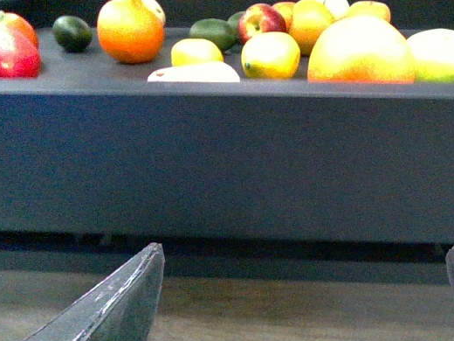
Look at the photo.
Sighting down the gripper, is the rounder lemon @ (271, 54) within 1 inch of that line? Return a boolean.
True
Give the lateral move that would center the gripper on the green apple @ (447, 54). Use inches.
5.4 inches to the right
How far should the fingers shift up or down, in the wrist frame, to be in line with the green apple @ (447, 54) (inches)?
0.6 inches up
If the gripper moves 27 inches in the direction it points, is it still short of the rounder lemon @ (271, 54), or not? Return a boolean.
False
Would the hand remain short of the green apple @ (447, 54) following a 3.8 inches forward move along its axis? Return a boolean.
True
